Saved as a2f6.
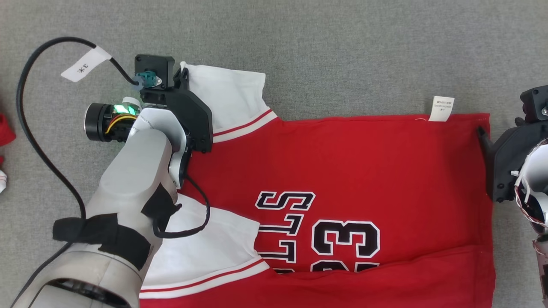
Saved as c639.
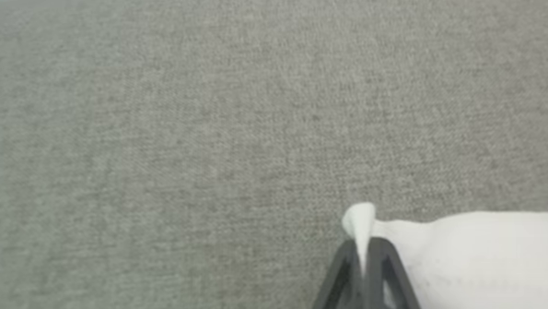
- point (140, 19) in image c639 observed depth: 15.3 cm
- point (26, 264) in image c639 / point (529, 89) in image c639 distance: 12.9 cm
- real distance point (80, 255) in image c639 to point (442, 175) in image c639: 8.3 cm
